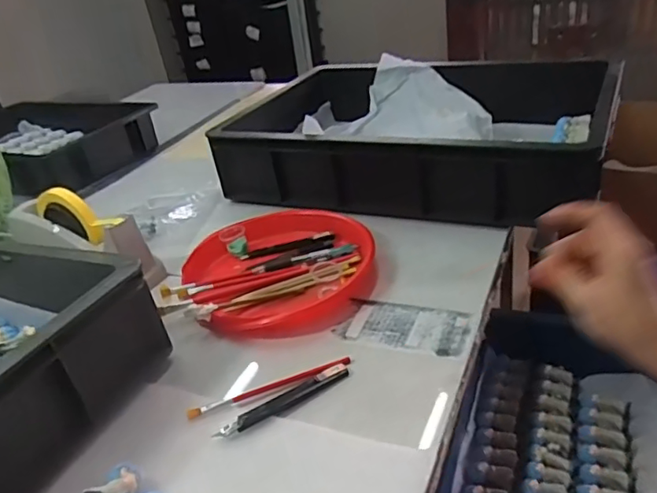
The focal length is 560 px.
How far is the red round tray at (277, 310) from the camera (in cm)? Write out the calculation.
Edge pixels: (180, 280), (376, 268)
Physical span parallel to the image plane: about 25.7 cm
Apparent span = sqrt((376 - 180)^2 + (280 - 268)^2) = 196 px
Distance = focal length * physical span / apparent span = 560 * 25.7 / 196 = 73.4 cm
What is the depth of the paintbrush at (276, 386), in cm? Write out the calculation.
Edge pixels: (186, 416), (351, 358)
Physical span parallel to the image plane: about 17.5 cm
Apparent span = sqrt((351 - 186)^2 + (416 - 358)^2) = 175 px
Distance = focal length * physical span / apparent span = 560 * 17.5 / 175 = 56.0 cm
